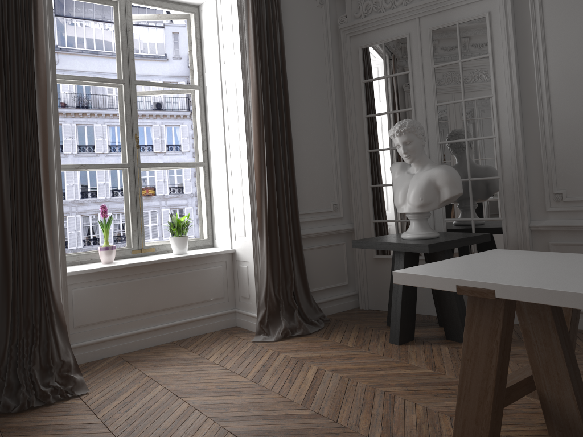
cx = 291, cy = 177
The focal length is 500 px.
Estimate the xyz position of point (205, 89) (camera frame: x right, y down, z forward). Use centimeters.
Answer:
(-83, -85, 483)

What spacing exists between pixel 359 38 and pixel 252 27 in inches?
43.8

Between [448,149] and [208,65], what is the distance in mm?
2328

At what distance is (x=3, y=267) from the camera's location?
306cm

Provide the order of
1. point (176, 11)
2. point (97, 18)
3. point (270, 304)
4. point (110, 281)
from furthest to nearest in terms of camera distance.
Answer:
1. point (97, 18)
2. point (176, 11)
3. point (270, 304)
4. point (110, 281)

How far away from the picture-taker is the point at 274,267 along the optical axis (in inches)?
166

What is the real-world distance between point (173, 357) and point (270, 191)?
4.90ft

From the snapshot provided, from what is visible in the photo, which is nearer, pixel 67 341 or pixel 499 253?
pixel 499 253

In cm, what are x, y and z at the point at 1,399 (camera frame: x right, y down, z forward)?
(-170, 130, 295)

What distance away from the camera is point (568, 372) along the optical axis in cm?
217

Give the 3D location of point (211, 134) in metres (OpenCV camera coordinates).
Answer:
(-0.76, -0.41, 4.75)

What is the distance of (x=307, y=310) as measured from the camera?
4.36 meters

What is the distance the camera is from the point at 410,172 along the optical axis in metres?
3.96

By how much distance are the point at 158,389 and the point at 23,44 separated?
2351 mm

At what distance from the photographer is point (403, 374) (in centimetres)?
309

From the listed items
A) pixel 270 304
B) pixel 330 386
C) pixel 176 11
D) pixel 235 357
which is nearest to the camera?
pixel 330 386

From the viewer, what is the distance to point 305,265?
4.41 m

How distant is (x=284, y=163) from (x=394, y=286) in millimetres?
1380

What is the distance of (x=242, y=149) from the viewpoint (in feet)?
14.3

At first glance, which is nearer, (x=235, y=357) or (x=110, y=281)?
(x=235, y=357)

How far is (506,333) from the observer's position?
2105mm

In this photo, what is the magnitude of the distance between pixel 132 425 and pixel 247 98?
264 cm

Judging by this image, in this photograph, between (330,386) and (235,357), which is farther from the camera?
(235,357)
